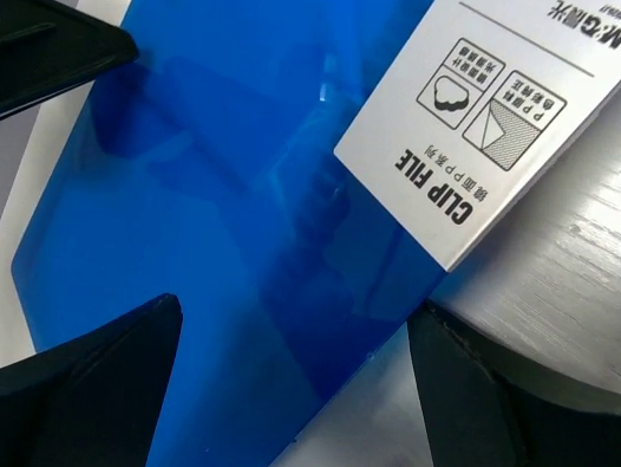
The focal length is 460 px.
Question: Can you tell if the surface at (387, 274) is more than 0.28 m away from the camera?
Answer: No.

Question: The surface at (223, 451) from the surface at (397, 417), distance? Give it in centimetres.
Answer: 7.8 cm.

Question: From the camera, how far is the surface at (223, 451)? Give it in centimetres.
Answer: 18.0 cm.

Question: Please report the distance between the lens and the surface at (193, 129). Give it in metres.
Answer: 0.208 m.

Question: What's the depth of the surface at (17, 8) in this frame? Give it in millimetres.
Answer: 198 mm.

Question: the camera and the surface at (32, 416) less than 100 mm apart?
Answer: Yes.

